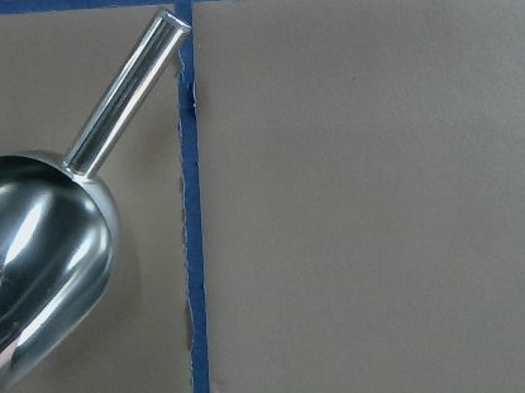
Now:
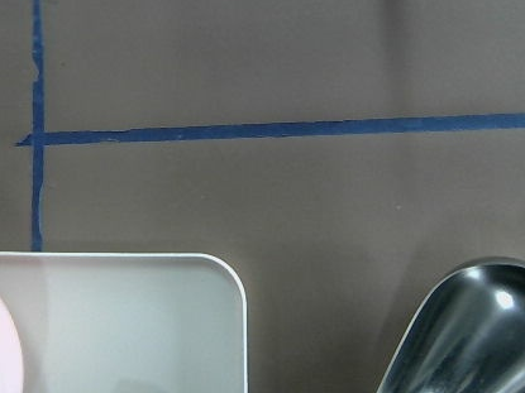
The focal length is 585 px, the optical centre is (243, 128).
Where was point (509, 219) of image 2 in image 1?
[81, 112]
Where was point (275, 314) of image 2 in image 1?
out of view
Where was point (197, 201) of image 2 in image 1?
out of view
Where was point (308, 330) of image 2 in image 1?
out of view
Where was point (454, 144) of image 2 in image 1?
[24, 29]
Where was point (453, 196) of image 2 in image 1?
[23, 88]
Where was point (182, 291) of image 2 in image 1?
out of view
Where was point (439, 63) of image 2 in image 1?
out of view
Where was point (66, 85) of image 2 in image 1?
out of view
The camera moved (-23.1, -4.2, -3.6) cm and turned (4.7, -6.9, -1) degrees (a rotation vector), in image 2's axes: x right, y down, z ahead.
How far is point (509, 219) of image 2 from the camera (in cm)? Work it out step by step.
In image 1: (81, 112)
Lens distortion: small
With the camera's turn undone = (81, 112) rotated by (-4.7, 6.9, 1) degrees = (155, 158)
Parallax in x = 155 - 509 = -354 px
Pixels from centre = 155 - 243 = -88 px
Depth = (focal length · move right - pixels from centre · move ahead) / parallax = (585 · (-23.1) - (-88) · (-3.6)) / (-354) = (-13513.5 - 316.8) / (-354) = -13830.3 / (-354) = 39.1 cm
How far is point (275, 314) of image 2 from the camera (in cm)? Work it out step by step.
In image 1: out of view, so can't triangulate
Depth by eye ≈ 41.5 cm
